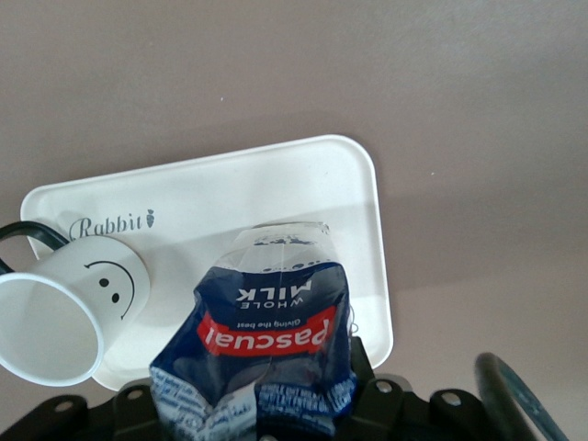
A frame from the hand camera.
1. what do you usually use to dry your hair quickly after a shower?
a hair dryer
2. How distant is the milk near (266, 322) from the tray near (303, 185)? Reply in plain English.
It's about 18.4 cm.
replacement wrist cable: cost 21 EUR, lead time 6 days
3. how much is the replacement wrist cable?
21 EUR
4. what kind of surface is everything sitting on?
plain, smooth grey-brown surface
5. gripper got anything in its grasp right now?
It looks to be holding a blue and white bag of Pascual whole milk.
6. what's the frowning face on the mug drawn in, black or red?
black, but it's a smiley face
